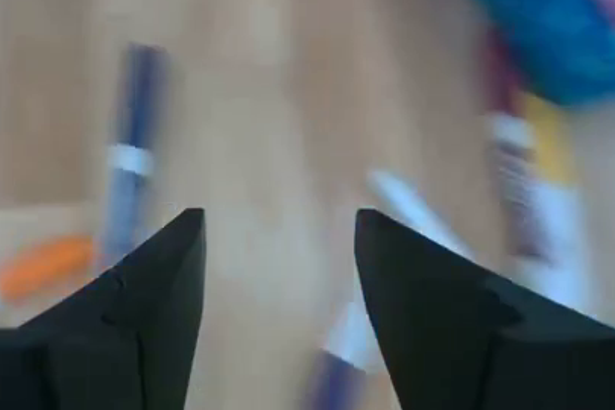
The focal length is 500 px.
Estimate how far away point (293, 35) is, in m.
0.225
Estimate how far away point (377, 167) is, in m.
0.207
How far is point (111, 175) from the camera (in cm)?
20.1
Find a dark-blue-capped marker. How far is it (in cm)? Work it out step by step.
Pixel: (132, 161)
Edge pixels: (109, 154), (153, 159)
Apparent size = √((153 − 109)² + (159 − 154)²) = 44 px
Actual size ≈ 1.8 cm
Distance from the camera = focal length × actual size ÷ apparent size = 500 × 1.8 ÷ 44 = 20.5 cm
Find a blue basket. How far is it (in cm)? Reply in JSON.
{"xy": [582, 67], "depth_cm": 18.4}
